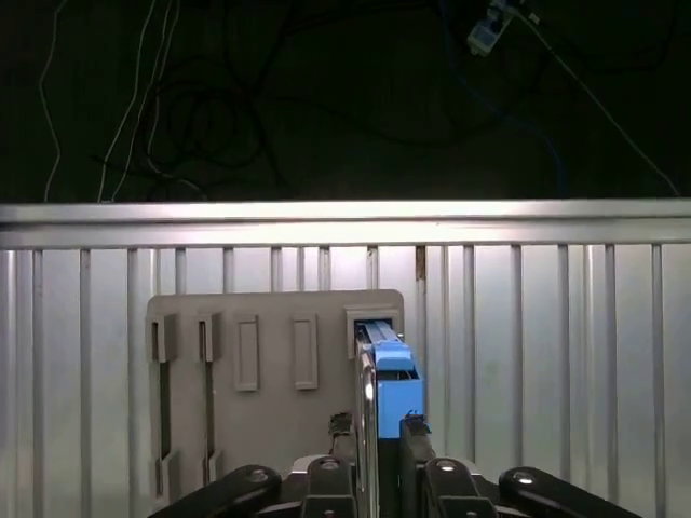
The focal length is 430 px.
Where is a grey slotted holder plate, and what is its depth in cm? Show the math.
Position in the image: (253, 372)
Endpoints: (274, 293), (280, 470)
Size in pixels = sqrt((280 - 274)^2 + (470 - 293)^2) = 177 px
Actual size ≈ 14.3 cm
Distance = focal length * actual size / size in pixels = 430 * 14.3 / 177 = 34.7 cm
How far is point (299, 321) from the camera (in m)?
0.333
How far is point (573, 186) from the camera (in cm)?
117.7
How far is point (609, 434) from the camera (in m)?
0.351
